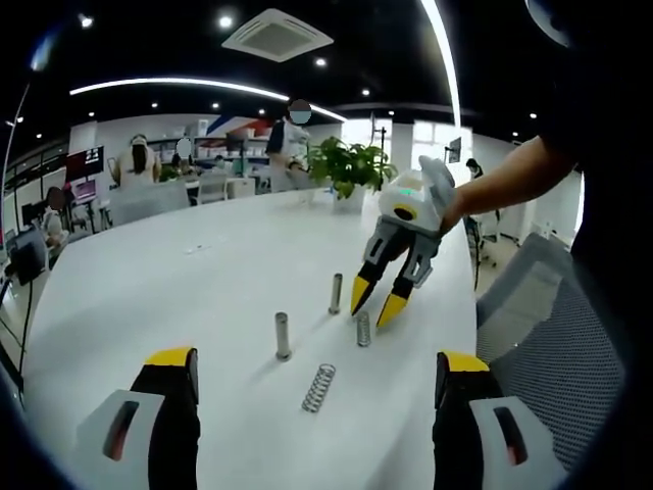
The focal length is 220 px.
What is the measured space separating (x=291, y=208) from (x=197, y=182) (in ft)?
7.838

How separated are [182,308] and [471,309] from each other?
0.455 m

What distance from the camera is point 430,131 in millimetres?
4252

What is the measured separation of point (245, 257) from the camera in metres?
0.435

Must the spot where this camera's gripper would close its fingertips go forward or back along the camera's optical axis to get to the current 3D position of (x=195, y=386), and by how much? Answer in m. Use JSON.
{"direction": "back", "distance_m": 0.042}

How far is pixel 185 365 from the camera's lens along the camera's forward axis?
0.240 feet

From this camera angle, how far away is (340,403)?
16.0 cm

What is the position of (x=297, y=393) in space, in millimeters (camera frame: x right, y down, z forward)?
(-24, 129, 168)

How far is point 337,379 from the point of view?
0.187 meters

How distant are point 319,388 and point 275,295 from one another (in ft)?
0.573

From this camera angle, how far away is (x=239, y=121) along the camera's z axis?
14.709 feet

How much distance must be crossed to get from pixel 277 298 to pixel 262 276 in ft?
0.247

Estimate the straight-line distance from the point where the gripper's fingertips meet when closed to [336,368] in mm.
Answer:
104

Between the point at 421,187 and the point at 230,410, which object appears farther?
the point at 421,187

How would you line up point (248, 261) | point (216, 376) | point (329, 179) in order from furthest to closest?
point (329, 179) → point (248, 261) → point (216, 376)

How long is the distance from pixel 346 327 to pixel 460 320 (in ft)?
0.589

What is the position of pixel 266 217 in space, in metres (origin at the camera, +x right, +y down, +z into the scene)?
(-0.207, -0.129, 0.763)

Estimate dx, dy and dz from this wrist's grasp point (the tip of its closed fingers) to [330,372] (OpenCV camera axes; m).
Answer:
(0.003, 0.058, 0.073)

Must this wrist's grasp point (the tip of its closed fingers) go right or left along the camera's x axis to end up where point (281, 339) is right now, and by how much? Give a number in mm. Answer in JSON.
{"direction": "left", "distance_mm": 45}

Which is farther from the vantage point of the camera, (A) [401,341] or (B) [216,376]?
(A) [401,341]

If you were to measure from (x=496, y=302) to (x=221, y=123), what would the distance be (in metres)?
5.878

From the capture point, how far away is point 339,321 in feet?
0.894

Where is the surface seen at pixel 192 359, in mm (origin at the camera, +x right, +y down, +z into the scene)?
(-65, 53, 83)

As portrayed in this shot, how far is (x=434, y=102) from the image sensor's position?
3456 mm

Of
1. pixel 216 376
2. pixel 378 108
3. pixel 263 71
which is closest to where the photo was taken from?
pixel 216 376

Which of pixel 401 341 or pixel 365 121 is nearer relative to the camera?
pixel 401 341

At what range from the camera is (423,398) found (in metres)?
0.158
